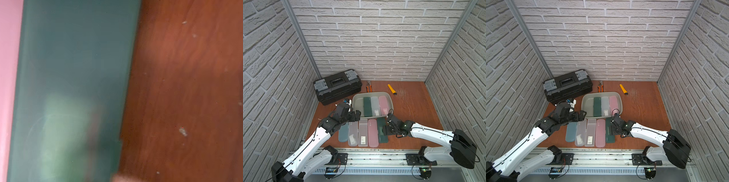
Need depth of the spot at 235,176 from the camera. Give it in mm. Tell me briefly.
Close to 123 mm.
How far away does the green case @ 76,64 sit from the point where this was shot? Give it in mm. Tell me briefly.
112 mm or so.
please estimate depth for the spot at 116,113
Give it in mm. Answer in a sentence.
That's 110 mm.
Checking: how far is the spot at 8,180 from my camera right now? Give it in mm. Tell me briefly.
Maybe 126 mm.
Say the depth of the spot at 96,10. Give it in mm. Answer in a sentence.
The depth is 108 mm.
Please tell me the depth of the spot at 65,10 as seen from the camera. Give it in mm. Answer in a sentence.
I'd estimate 111 mm.
